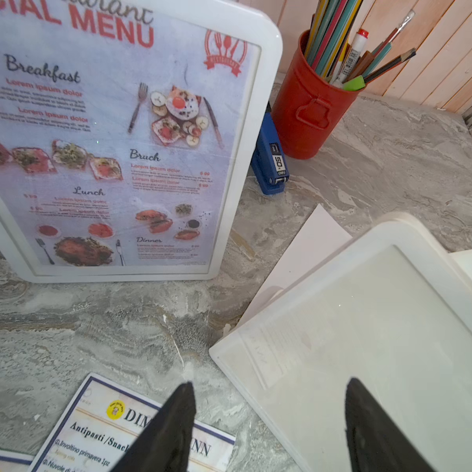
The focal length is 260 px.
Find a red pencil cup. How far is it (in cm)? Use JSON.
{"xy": [308, 109], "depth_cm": 31.4}
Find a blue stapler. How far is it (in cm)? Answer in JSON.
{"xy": [269, 164], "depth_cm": 32.1}
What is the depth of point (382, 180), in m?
0.438
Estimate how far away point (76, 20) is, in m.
0.108
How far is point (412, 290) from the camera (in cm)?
11.2
